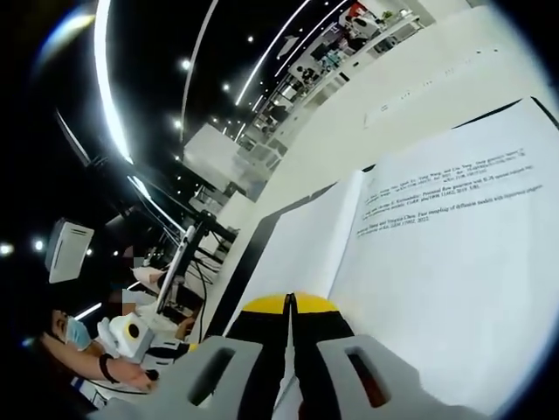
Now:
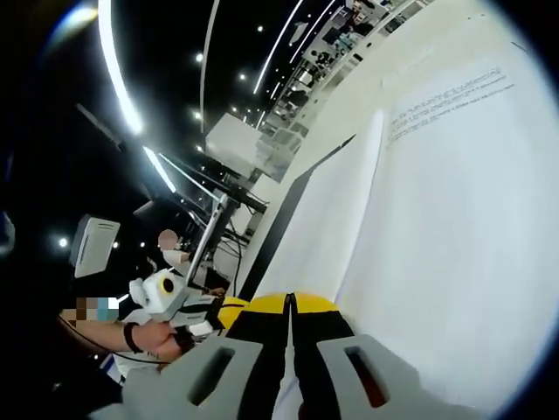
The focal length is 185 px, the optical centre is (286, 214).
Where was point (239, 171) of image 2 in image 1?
[215, 183]
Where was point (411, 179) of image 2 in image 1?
[380, 295]
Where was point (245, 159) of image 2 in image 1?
[222, 172]
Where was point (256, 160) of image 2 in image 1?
[232, 174]
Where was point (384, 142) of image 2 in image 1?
[360, 219]
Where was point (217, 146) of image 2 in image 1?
[195, 157]
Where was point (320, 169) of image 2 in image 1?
[288, 215]
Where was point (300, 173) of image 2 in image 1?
[269, 213]
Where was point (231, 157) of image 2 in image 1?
[208, 169]
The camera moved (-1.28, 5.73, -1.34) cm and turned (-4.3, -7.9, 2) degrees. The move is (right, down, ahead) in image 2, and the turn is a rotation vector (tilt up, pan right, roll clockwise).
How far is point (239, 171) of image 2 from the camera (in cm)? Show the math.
In image 1: (215, 183)
Lens distortion: small
Corrected for the turn = (215, 183) rotated by (4.3, 7.9, -2) degrees = (241, 172)
Parallax in x = 241 − 239 = 2 px, too small to triangulate
Depth by eye ≈ 453.3 cm
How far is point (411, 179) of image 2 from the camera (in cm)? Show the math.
In image 1: (380, 295)
Lens distortion: too large to triangulate
Depth by eye ≈ 9.3 cm
